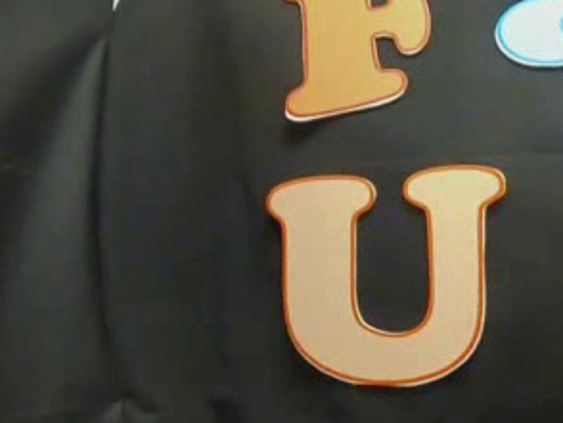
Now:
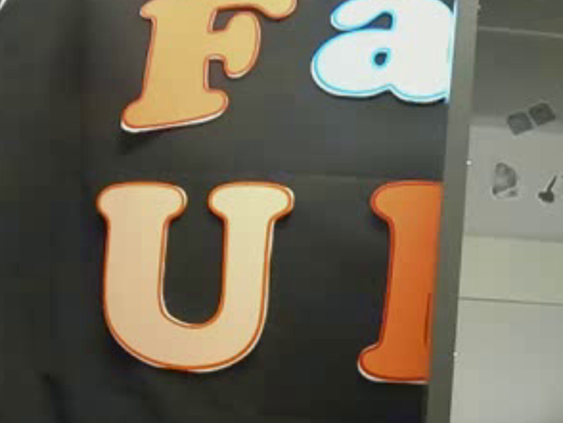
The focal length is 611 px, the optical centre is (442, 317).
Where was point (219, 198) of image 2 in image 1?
[415, 186]
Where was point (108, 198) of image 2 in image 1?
[279, 197]
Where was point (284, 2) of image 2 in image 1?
out of view
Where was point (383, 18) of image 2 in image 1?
out of view
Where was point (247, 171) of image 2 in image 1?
[444, 155]
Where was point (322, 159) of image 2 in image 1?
[529, 136]
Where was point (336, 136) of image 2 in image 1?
[541, 110]
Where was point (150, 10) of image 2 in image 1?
out of view
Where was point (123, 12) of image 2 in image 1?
out of view
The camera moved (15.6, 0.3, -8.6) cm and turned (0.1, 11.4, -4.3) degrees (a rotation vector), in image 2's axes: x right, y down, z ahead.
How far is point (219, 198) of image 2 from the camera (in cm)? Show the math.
Match in image 1: (415, 186)
Lens distortion: too large to triangulate
Estimated depth ≈ 84.6 cm
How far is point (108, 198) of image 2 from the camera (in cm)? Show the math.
Match in image 1: (279, 197)
Lens distortion: too large to triangulate
Estimated depth ≈ 84.0 cm
